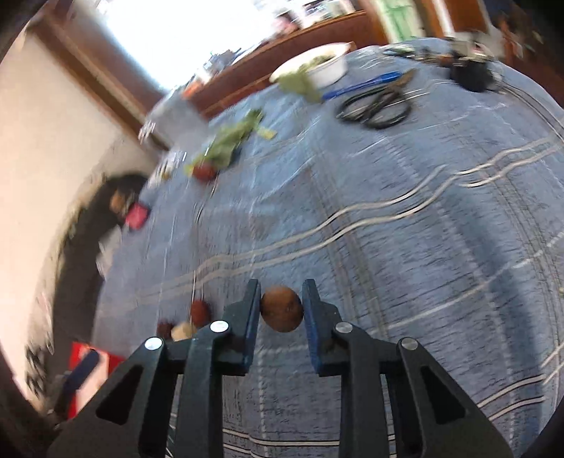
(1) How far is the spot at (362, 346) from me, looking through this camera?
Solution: 6.5 centimeters.
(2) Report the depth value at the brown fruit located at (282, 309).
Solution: 10.2 centimeters.
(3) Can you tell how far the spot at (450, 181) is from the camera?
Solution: 12.5 centimeters.
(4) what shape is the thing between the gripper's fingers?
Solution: it's small and roundish, like a little ball or oval.
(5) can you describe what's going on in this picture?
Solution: a black two-fingered gripper is reaching over a blue striped cloth, with a small brown item between its fingertips. a few more small brown and tan items sit just to the left. farther back there's a pair of dark-handled scissors, a blue pen, a white bowl and some green leafy bits.
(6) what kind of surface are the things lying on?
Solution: a table covered with a cloth
